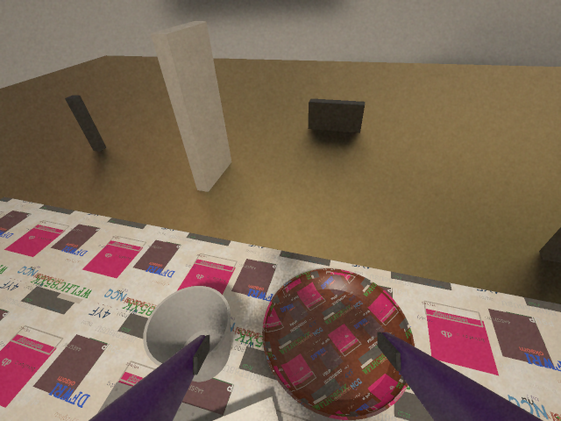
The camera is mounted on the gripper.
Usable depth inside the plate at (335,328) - 20 mm
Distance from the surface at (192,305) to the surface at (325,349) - 175 mm
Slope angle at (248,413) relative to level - 0°
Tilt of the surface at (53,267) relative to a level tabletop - 0°
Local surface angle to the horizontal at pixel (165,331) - 80°
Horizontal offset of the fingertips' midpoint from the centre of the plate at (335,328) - 101 mm
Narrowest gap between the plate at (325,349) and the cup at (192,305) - 39 mm
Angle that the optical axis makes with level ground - 41°
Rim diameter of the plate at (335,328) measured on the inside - 177 mm
